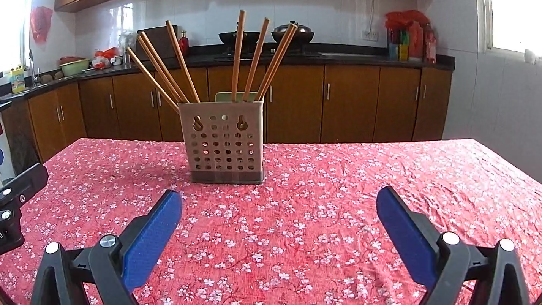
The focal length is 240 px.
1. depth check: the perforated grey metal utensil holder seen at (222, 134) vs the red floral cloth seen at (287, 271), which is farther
The perforated grey metal utensil holder
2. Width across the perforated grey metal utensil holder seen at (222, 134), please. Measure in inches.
4.9 inches
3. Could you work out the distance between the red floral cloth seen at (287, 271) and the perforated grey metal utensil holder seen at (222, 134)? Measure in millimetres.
216 millimetres
